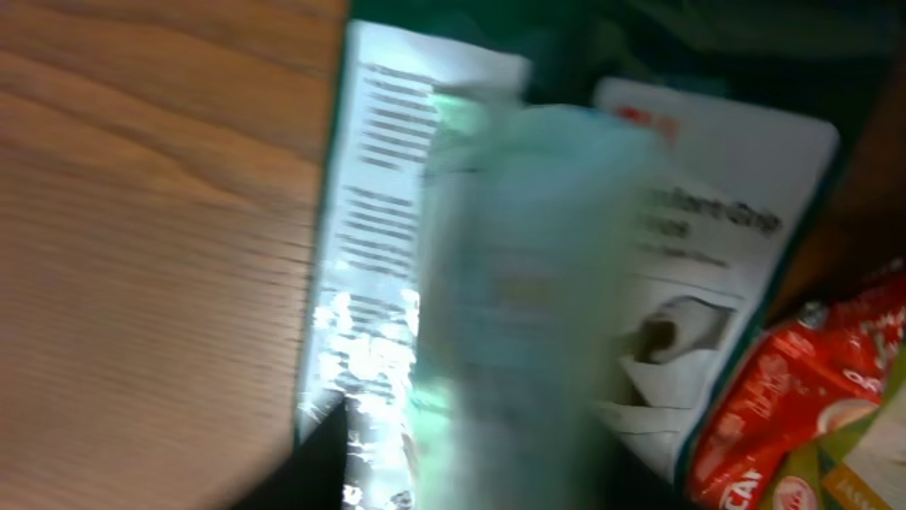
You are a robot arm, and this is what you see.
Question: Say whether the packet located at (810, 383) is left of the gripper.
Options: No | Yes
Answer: No

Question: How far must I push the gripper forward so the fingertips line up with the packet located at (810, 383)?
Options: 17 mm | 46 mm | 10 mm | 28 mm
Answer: 28 mm

